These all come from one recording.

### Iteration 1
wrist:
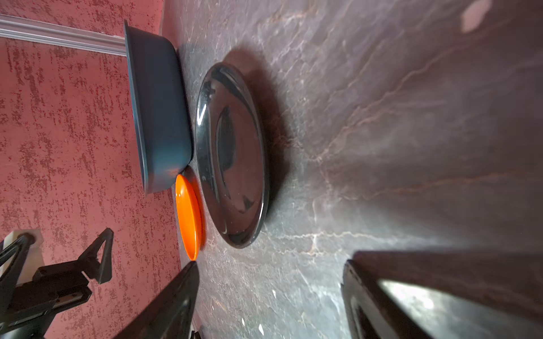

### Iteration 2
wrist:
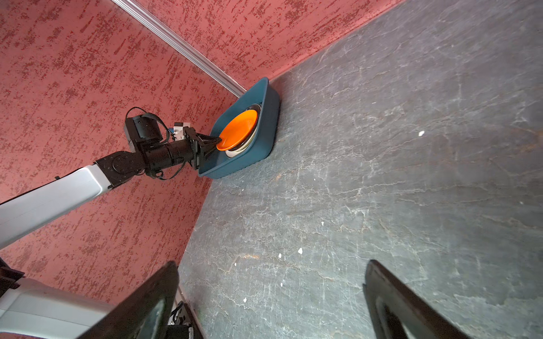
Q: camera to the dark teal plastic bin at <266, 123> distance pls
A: Depth: 484 mm.
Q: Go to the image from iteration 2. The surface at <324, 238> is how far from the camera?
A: Close to 300 mm.
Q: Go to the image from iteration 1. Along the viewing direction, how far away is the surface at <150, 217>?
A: The depth is 609 mm.
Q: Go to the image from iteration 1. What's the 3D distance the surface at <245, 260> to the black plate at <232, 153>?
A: Somewhere around 105 mm.
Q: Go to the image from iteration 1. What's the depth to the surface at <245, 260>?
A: About 197 mm from the camera.
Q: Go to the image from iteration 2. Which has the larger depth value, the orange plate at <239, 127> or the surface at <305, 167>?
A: That would be the orange plate at <239, 127>.
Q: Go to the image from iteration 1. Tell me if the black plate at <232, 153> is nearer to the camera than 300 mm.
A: Yep
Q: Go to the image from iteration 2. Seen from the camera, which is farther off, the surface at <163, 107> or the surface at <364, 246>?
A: The surface at <163, 107>, it's more distant.
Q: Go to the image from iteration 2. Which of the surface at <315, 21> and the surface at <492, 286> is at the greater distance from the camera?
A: The surface at <315, 21> sits farther back.
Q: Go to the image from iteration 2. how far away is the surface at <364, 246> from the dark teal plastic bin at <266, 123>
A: ~334 mm
